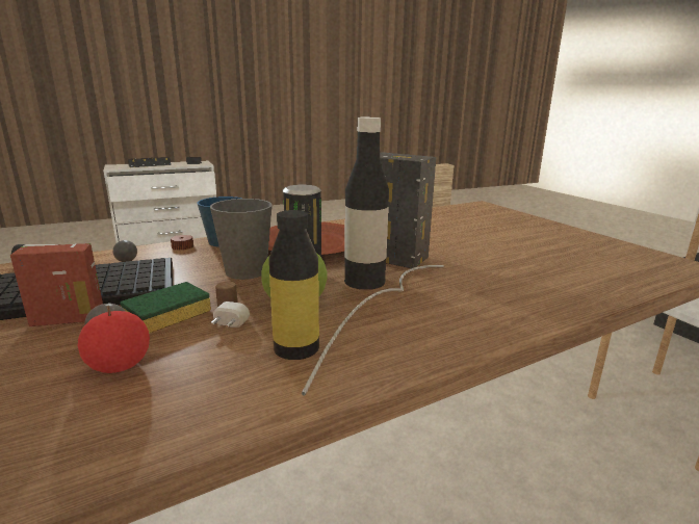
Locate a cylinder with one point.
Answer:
(226, 292)

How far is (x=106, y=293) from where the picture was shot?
585 mm

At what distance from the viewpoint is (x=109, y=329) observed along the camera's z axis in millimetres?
424

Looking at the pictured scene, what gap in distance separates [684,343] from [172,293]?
7.583ft

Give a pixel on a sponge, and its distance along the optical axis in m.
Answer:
[169, 306], 0.530 m

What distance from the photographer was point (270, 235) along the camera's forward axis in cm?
83.8

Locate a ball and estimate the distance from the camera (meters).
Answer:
[125, 251], 0.711 meters

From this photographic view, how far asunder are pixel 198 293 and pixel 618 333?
7.069 feet

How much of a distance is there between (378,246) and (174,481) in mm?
381

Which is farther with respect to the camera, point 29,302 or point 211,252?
point 211,252

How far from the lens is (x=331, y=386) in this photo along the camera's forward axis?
16.95 inches

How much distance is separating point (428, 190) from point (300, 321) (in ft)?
1.141

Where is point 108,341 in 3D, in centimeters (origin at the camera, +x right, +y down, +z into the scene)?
(-22.1, 7.3, 42.0)

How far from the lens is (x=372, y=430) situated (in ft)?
4.894

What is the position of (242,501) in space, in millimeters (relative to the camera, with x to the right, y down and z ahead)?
(-289, 649, 1233)

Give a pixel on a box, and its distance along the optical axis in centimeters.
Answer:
[409, 207], 69.0 centimeters

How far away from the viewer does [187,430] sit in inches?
14.69

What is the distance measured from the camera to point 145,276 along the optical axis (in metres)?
0.634

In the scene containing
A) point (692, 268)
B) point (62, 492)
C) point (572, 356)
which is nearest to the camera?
point (62, 492)

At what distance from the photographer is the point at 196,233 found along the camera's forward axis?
2.481m

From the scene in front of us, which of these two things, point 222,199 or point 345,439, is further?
point 345,439
